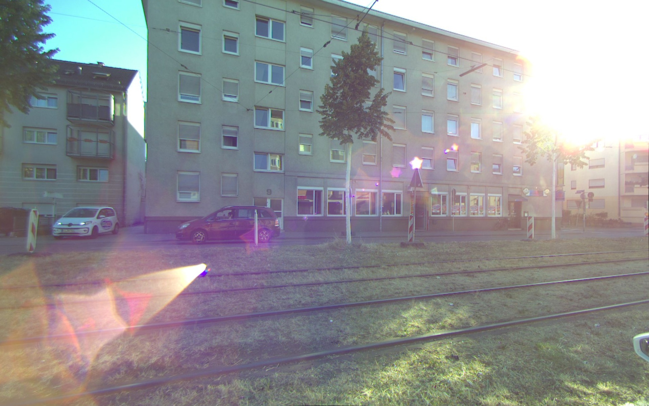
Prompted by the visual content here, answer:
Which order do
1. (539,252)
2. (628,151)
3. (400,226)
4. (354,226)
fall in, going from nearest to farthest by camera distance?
(539,252), (354,226), (400,226), (628,151)

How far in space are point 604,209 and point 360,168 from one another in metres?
43.4

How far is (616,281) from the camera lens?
6792 millimetres

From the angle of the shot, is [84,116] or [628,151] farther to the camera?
[628,151]

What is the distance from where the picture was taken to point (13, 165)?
27.3m

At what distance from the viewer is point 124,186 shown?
30.2m

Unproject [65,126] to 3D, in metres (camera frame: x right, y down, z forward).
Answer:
(-22.14, -6.38, 28.14)

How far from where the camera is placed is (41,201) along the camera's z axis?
28090 mm

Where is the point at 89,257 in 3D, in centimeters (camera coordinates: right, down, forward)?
(-570, 119, 798)

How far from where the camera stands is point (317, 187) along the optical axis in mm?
22220

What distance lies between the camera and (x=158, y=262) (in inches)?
311

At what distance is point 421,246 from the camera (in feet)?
38.7

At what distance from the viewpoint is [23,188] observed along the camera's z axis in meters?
27.6

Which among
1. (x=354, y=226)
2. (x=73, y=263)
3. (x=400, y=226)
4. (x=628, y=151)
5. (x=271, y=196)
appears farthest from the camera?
(x=628, y=151)

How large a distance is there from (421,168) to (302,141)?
31.9 feet

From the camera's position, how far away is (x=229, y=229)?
14203 mm

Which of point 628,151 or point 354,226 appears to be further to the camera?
point 628,151

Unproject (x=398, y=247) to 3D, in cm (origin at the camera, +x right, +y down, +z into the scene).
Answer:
(241, 137, 1125)

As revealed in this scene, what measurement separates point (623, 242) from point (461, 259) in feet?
34.8

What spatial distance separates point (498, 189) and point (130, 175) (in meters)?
34.3

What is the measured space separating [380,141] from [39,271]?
20418 millimetres

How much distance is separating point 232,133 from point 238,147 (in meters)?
0.88

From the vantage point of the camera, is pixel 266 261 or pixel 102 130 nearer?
pixel 266 261
